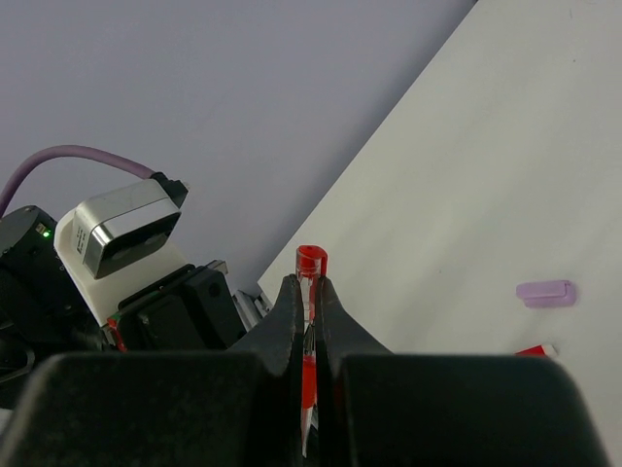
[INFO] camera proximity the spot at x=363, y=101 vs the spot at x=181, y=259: spot at x=181, y=259
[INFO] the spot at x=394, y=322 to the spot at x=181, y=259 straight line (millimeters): 308
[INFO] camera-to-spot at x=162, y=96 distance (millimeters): 558
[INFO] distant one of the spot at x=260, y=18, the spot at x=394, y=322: spot at x=260, y=18
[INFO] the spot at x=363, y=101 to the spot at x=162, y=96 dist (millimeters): 348
